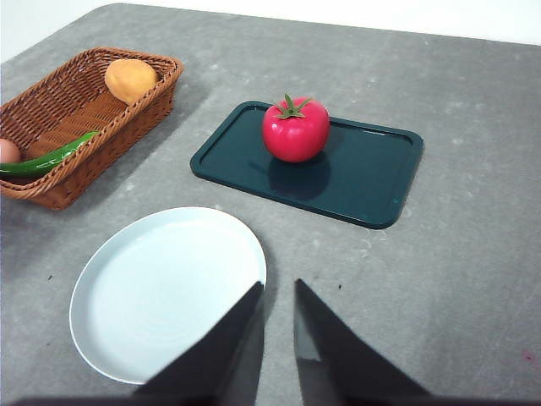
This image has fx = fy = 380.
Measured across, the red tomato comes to 0.076 meters.
